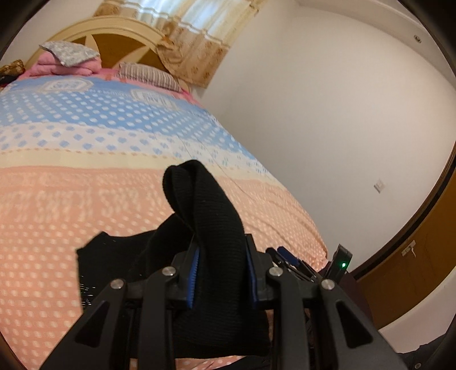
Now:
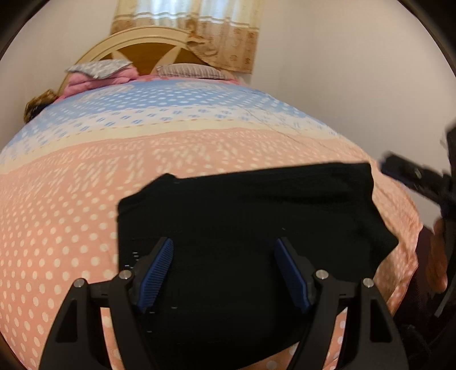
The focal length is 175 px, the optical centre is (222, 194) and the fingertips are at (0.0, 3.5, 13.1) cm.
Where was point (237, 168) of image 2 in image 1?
[158, 221]
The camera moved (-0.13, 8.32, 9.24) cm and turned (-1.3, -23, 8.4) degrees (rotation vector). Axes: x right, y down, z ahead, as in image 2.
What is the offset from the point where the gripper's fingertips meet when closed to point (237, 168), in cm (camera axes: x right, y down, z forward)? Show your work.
Match in image 1: (158, 221)
Lens distortion: small
Corrected for the turn = (158, 221) rotated by (1.3, 23, -8.4) degrees = (235, 219)
Shift in y = 219 - 168 = 51 px
Pixels from centre = 219 - 194 = 25 px
Depth = (focal length · move down - pixels from centre · move ahead) / shift = (175 · 8.32 - 25 · 9.24) / 51 = (1456 - 231) / 51 = 1225 / 51 = 24.0 cm
Right of the camera = (x - centre x) · depth / focal length = (237 - 222) · 24.0 / 175 = 2.1 cm
Down from the camera = (y - centre y) · depth / focal length = (168 - 194) · 24.0 / 175 = -3.6 cm
From the fingertips = (right, down, depth) - fingertips = (2.1, -3.6, 24.0) - (0.0, 3.5, 13.1) = (2.1, -7.1, 10.9) cm
Between the fingers? no
